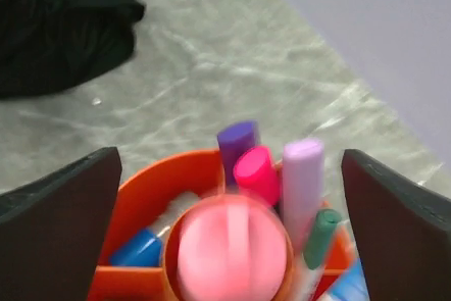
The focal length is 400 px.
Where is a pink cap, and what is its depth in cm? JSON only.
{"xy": [233, 244], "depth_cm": 17.0}
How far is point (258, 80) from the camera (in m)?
0.432
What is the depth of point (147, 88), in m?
0.402
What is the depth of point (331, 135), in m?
0.399
